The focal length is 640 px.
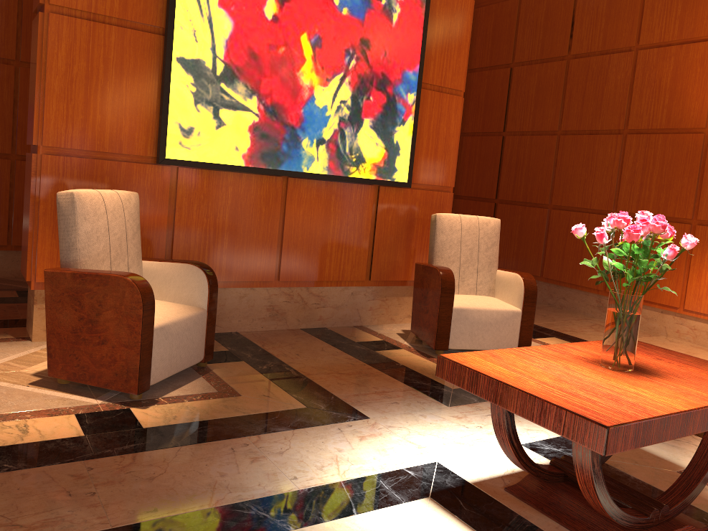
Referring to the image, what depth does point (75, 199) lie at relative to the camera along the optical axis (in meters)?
3.13

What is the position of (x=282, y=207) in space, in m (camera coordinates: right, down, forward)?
(-0.51, -0.41, 4.55)

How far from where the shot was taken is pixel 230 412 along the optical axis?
9.91ft

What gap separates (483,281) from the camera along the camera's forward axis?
190 inches

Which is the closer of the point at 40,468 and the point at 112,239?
the point at 40,468

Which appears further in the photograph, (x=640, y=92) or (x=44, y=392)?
(x=640, y=92)

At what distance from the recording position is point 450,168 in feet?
17.4

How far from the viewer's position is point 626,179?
20.2 ft

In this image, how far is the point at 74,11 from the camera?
3.63 m

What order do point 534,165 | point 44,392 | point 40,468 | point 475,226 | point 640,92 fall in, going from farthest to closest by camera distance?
point 534,165, point 640,92, point 475,226, point 44,392, point 40,468

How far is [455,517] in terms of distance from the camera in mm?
2269

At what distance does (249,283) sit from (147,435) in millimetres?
1923

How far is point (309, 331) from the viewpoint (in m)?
4.76

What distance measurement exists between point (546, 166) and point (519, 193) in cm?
47

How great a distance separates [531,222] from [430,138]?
249 centimetres

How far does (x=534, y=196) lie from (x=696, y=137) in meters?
1.86

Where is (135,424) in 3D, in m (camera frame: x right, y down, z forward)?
(-0.95, 0.69, 2.79)

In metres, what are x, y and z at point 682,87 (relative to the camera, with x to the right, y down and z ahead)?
(2.96, -1.61, 5.68)

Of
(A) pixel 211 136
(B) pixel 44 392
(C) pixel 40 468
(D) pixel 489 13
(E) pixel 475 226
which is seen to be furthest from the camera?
(D) pixel 489 13

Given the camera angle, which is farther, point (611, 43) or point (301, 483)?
point (611, 43)

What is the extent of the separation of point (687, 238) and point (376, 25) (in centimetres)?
307

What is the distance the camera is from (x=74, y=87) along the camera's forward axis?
12.1 feet

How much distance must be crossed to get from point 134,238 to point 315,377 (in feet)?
4.22
